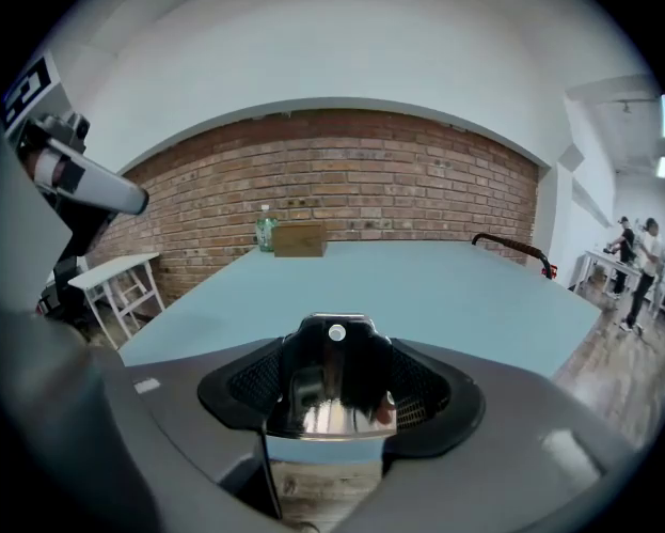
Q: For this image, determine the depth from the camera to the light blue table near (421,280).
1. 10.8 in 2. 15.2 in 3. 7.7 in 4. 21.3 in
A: 2. 15.2 in
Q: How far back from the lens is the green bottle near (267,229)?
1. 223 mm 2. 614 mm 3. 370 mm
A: 2. 614 mm
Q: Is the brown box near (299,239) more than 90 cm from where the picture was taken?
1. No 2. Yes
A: 1. No
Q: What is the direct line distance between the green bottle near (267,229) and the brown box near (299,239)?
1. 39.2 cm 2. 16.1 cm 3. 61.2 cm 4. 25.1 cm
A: 2. 16.1 cm
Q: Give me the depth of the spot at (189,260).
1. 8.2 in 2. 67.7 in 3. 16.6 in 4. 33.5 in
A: 4. 33.5 in
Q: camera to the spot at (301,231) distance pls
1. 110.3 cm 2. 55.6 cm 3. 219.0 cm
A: 2. 55.6 cm
